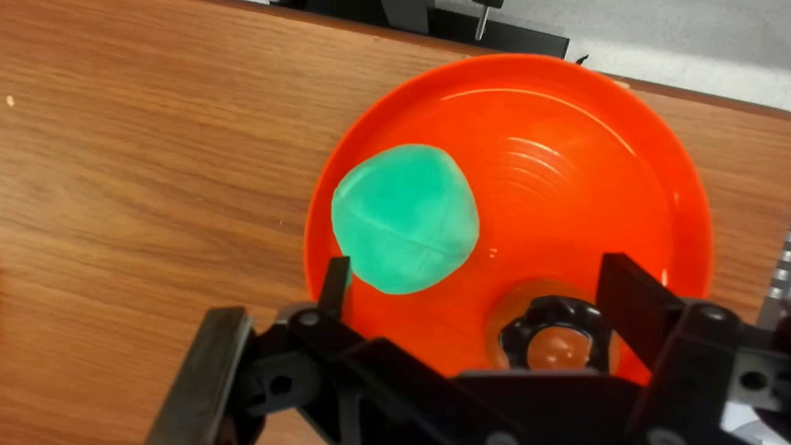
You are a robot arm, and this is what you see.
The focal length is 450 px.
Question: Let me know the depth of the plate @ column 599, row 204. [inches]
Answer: 8.7 inches

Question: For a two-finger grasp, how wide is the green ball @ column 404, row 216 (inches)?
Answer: 2.3 inches

